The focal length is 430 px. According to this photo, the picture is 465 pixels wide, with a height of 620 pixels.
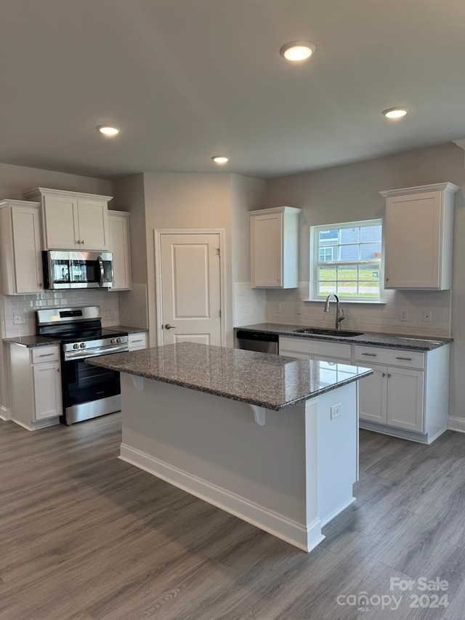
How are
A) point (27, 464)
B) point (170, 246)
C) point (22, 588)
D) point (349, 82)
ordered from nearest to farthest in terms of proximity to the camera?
point (22, 588), point (349, 82), point (27, 464), point (170, 246)

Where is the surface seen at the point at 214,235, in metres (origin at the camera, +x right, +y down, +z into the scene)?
(-0.21, -0.89, 5.09)

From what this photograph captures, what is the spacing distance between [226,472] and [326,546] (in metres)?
0.75

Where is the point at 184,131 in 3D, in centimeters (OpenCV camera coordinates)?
(-40, -148, 355)

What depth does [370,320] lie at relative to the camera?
465 centimetres

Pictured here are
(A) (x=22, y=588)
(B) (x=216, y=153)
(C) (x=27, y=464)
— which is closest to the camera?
(A) (x=22, y=588)

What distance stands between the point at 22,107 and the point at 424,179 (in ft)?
11.7

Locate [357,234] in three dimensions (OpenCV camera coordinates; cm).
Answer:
(141, -85, 479)

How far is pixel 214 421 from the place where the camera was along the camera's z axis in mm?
2838

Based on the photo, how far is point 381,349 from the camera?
3.96m

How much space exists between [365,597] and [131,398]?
84.4 inches

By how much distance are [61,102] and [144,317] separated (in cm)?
273

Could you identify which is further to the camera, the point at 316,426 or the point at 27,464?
the point at 27,464

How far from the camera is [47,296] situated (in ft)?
15.8

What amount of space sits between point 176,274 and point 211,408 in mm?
2573

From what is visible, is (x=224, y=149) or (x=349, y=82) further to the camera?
(x=224, y=149)

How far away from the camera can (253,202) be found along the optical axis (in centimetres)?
539

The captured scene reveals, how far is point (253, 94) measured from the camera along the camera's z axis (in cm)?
285

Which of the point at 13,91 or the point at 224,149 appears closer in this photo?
the point at 13,91

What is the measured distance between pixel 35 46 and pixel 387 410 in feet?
12.5

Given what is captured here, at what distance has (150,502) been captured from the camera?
2.92m

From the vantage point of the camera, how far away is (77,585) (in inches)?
84.9

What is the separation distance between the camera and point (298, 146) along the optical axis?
405 cm
